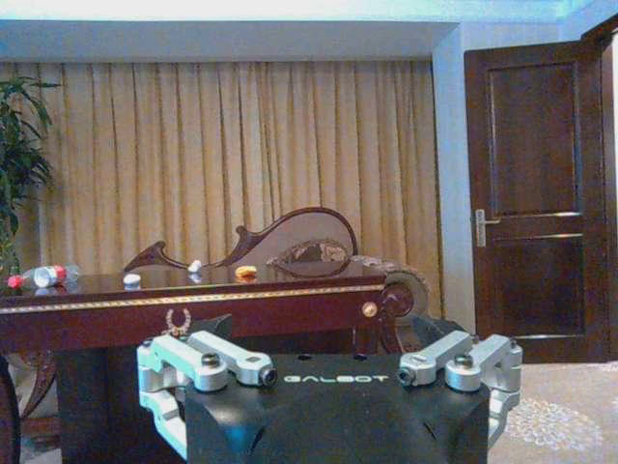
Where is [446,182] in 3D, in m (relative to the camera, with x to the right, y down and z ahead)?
(1.054, -0.388, 2.807)

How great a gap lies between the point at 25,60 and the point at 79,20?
973 mm

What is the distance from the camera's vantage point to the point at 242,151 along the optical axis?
10.306 feet

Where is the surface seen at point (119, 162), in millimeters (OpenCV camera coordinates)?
(-1509, -582, 3061)

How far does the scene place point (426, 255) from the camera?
334.9 cm

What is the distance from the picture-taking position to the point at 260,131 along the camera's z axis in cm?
313.0

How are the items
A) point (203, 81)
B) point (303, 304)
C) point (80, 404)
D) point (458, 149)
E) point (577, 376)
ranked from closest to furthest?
point (303, 304), point (80, 404), point (577, 376), point (458, 149), point (203, 81)

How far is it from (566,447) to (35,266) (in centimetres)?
355.4

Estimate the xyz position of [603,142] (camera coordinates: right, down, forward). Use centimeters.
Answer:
(182.2, -56.1, 229.2)

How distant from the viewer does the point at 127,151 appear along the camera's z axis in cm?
306.6

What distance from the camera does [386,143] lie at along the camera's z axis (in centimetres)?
330.1

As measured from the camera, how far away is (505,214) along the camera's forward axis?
7.825 ft

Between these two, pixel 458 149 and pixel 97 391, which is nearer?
pixel 97 391

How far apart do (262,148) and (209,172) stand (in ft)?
1.583

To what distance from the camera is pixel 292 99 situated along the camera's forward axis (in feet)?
10.569

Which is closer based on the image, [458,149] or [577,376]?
[577,376]

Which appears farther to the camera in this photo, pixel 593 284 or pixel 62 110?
pixel 62 110

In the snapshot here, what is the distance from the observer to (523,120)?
2.356 meters

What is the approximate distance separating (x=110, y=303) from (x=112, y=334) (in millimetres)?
89

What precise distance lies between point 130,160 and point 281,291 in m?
2.534

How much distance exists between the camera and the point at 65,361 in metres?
1.389

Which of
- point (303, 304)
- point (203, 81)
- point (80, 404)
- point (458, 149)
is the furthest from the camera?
point (203, 81)

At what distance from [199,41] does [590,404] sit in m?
3.172
